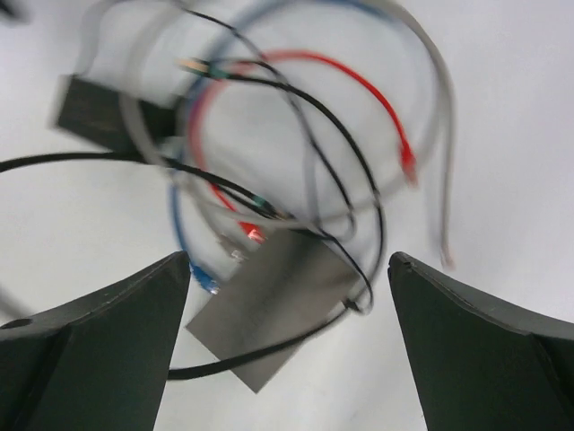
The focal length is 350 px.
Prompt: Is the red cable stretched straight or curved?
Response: The red cable is curved.

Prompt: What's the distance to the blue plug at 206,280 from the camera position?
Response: 14.3 inches

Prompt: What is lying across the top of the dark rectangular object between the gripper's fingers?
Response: A black cable.

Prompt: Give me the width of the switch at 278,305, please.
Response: 3.6 inches

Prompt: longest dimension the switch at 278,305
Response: 6.2 inches

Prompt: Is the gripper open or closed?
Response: It is open.

